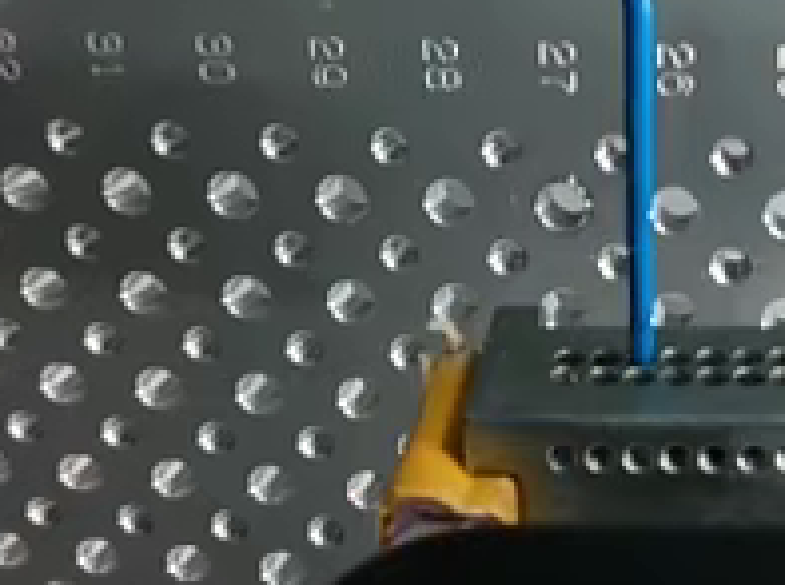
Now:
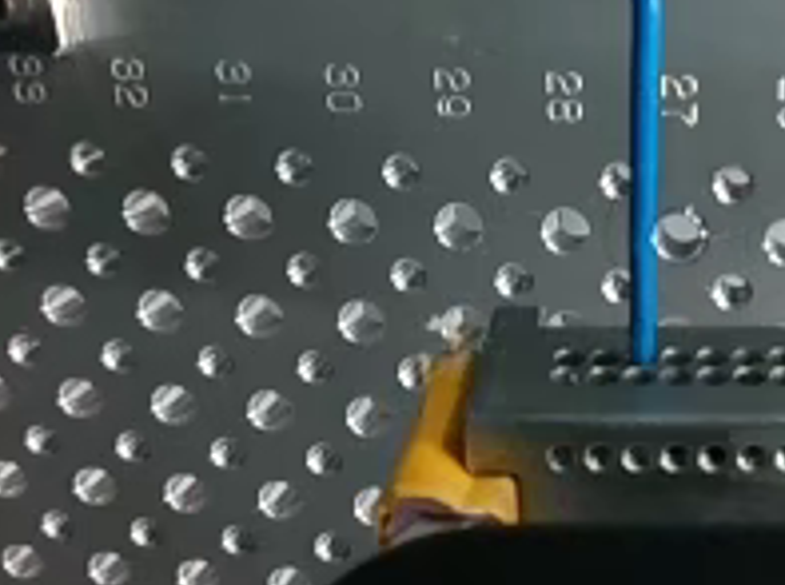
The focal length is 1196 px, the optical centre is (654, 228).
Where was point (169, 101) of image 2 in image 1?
[41, 74]
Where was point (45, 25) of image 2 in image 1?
out of view
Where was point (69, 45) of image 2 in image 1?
out of view
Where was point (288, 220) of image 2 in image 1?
[168, 195]
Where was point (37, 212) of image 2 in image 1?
out of view
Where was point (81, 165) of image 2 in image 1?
out of view
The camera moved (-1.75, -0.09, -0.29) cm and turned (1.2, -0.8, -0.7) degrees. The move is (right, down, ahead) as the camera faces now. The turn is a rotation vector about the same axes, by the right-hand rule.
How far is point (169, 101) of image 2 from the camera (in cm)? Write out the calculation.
Match in image 1: (41, 74)
Lens distortion: small
Corrected for the turn = (41, 74) rotated by (-1.2, 0.8, 0.7) degrees = (65, 93)
Shift in x = 65 - 169 = -104 px
Pixels from centre = 65 - 654 = -589 px
Depth = (focal length · move right - pixels from centre · move ahead) / shift = (1196 · (-1.75) - (-589) · (-0.29)) / (-104) = (-2093 - 170.81) / (-104) = -2263.81 / (-104) = 21.8 cm
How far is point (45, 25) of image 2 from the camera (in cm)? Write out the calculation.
Match in image 1: out of view, so can't triangulate
Depth by eye ≈ 21.2 cm
